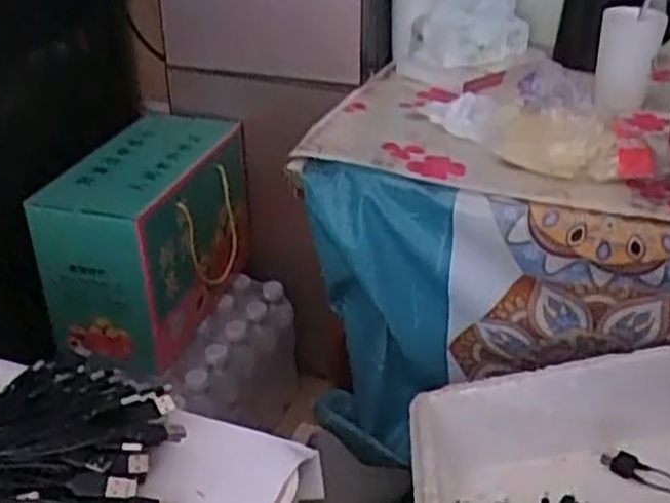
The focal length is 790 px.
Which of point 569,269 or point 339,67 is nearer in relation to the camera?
point 569,269

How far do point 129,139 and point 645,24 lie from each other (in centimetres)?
71.4

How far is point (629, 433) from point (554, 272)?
7.12 inches

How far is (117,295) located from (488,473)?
1.652ft

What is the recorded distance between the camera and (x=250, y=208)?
125.1cm

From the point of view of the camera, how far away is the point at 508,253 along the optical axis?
33.11 inches

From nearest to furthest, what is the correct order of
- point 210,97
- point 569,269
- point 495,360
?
1. point 569,269
2. point 495,360
3. point 210,97

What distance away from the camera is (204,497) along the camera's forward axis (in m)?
0.512

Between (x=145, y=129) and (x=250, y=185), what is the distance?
17.9 centimetres

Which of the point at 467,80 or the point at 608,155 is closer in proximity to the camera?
the point at 608,155

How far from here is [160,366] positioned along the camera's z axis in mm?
1067

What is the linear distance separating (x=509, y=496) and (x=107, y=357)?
0.542 m

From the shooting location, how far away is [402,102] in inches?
41.54

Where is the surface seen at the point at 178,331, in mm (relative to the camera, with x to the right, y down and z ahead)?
(-214, 108, 1081)

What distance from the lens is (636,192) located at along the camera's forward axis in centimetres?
82.0

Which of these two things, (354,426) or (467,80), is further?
(467,80)

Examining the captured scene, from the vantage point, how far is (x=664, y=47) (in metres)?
1.144

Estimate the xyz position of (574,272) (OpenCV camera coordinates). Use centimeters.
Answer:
(24.7, 2.2, 82.1)

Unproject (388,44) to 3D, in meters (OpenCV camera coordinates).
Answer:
(0.086, -0.335, 1.286)

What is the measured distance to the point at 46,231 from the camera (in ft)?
3.284

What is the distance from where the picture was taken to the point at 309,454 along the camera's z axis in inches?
21.81

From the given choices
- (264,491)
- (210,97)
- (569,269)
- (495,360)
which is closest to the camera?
(264,491)

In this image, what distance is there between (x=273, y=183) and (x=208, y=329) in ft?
0.803
